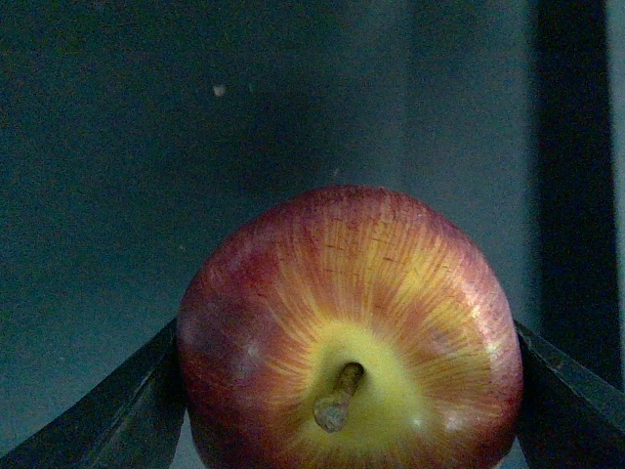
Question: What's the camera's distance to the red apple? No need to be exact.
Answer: 0.07 m

